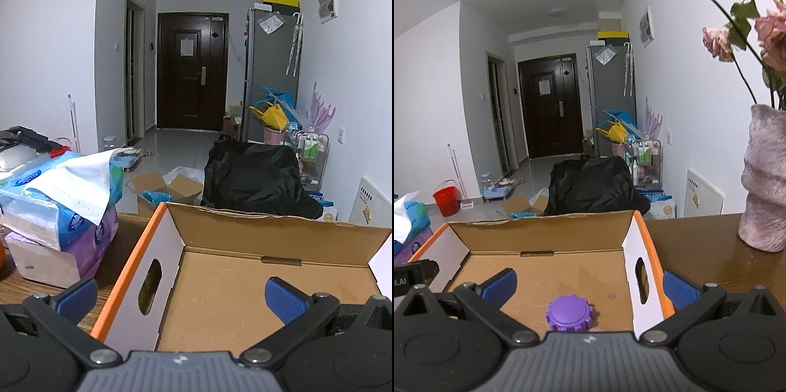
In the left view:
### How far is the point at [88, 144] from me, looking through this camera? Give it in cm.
approx. 244.6 cm

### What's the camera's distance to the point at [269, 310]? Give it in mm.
approx. 258 mm

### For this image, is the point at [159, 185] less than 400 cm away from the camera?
yes

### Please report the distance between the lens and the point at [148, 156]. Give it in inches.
approx. 120.7 in

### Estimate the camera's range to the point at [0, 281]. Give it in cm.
approx. 25.5 cm

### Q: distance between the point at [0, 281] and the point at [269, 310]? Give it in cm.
approx. 33.1 cm

